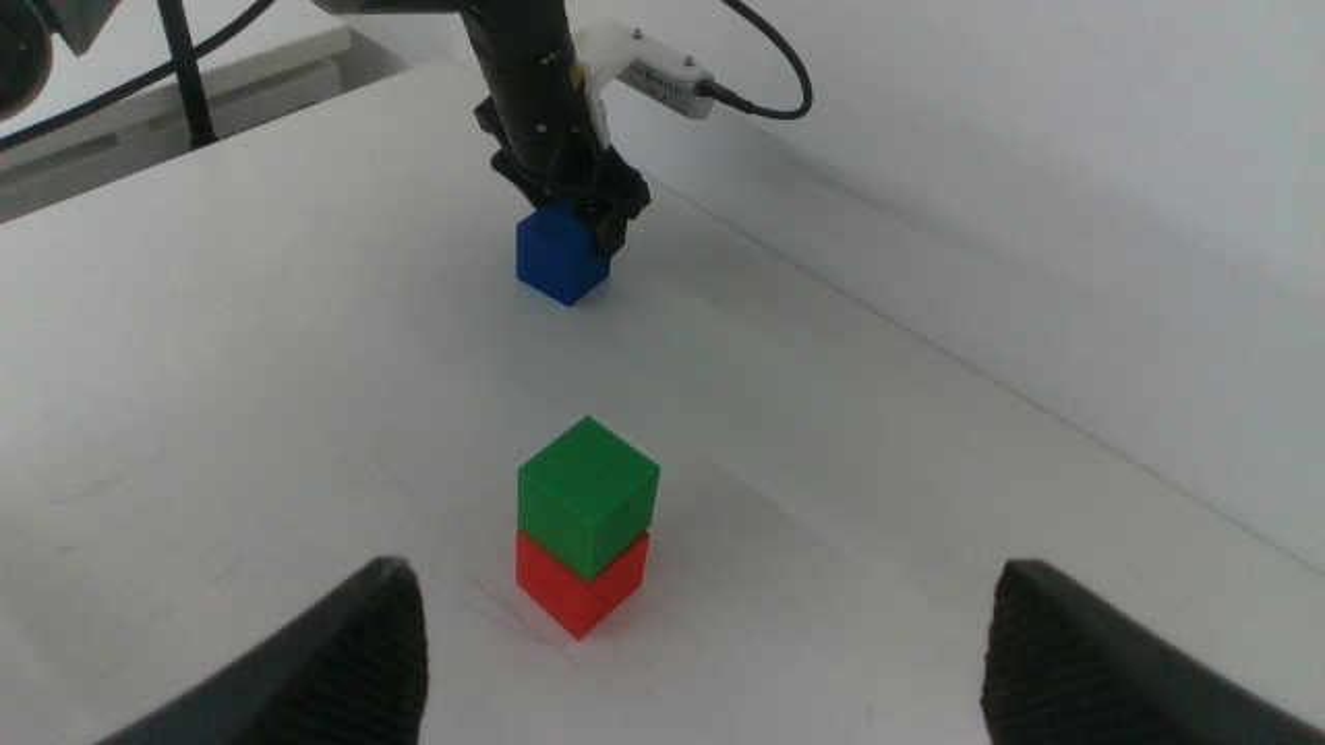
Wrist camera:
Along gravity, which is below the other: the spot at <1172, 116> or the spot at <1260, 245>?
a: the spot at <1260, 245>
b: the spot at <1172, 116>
a
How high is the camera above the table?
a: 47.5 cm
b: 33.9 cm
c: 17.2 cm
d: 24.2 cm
a
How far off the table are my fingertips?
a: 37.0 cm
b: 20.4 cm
a
